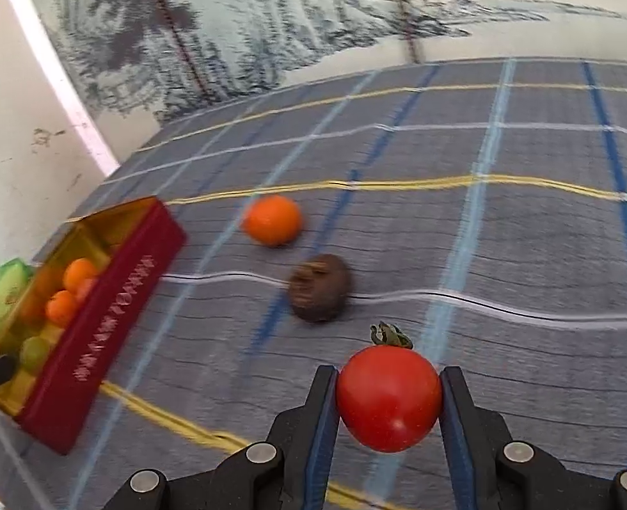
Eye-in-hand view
Query: Between the red tomato @ (389, 398) and the tray @ (116, 291), which is at greater depth?
Result: The tray.
Query: Check: the dark passion fruit @ (320, 288) nearer than 300mm to camera?
Result: Yes.
Query: How far off is the surface at (142, 342) from whoever took this picture?
Result: 281mm.
Query: When you look at this picture and think about how far things are from the camera, which would you say is nearer, the surface at (216, 223) or the surface at (297, 113)?
Result: The surface at (216, 223).
Query: I'd like the distance from the camera to the surface at (395, 359).
Result: 108mm.
Query: Let me know the depth of the surface at (379, 316).
Result: 211mm.
Query: Less than 320mm between the lens and the surface at (225, 391)?
Result: Yes.
